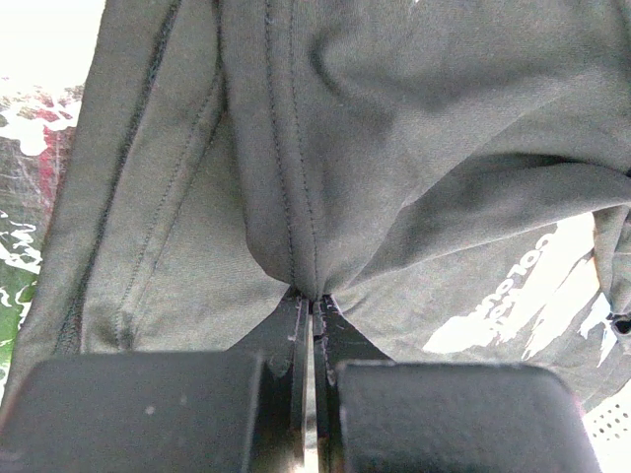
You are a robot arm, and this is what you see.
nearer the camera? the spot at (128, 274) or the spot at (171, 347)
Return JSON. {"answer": "spot at (128, 274)"}
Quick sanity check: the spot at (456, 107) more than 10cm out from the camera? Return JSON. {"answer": true}
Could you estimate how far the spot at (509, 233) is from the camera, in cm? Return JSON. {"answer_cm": 18.4}
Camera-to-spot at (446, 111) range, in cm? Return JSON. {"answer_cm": 14.0}
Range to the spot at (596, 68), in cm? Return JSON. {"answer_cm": 14.8}
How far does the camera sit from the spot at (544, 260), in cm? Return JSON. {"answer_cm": 23.4}
